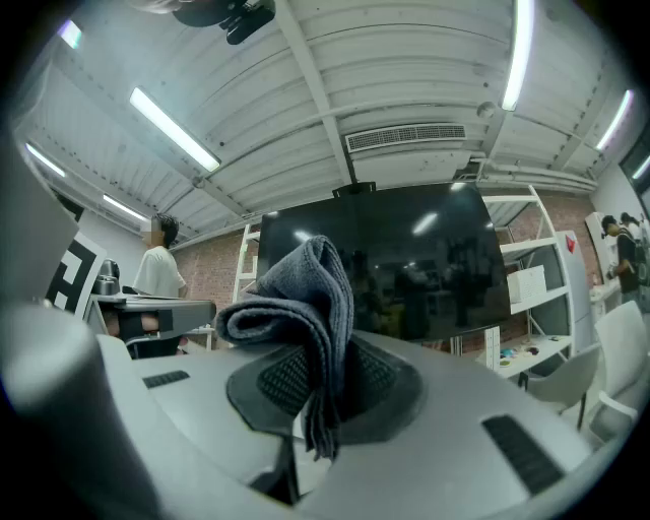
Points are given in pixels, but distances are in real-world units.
Going straight from the spot at (365, 279) to the spot at (290, 309) covers 0.57 m.
Depth-wise, of the spot at (226, 168) and the spot at (276, 328), the nearer is the spot at (276, 328).
The range from the camera to the spot at (272, 134) is 1.35 m.
Checking the spot at (365, 279) against the spot at (209, 199), the one with less depth is the spot at (365, 279).
